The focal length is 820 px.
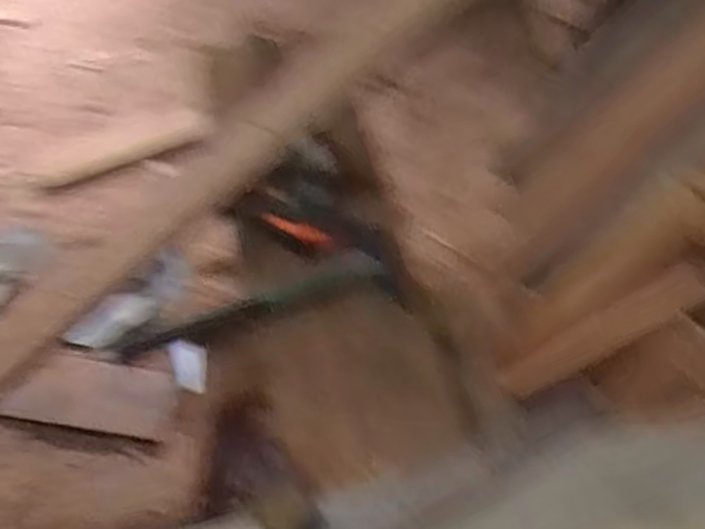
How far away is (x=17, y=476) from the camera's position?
1.31 meters

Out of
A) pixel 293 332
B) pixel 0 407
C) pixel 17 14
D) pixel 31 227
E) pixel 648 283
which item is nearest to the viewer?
pixel 293 332

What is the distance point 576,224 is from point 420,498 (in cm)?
88.1

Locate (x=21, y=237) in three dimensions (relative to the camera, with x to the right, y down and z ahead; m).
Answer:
(-0.602, -0.050, 1.471)

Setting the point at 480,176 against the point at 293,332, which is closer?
the point at 293,332

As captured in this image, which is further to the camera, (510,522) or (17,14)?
(17,14)

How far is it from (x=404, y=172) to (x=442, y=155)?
84 millimetres

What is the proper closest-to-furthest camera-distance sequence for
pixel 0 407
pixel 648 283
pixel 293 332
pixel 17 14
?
pixel 293 332 < pixel 648 283 < pixel 0 407 < pixel 17 14

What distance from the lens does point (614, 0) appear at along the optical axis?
142.4 cm

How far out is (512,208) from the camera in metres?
1.72

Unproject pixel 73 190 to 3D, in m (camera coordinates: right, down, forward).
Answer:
(-0.520, -0.138, 1.511)

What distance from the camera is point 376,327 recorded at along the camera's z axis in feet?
2.44

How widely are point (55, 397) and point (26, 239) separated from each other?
31.2 cm

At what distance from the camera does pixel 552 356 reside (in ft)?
3.93

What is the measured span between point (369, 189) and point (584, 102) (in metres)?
0.86

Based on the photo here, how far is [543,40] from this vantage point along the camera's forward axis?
5.438 ft

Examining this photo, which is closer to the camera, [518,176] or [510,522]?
[510,522]

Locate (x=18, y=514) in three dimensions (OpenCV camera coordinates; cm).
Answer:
(-53.4, 40.0, 129.3)

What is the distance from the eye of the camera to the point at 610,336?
113.3 centimetres

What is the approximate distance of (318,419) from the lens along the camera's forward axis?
681 mm

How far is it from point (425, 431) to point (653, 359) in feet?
1.63

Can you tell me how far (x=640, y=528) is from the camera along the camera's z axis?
619 mm

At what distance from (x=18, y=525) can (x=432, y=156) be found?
1017mm
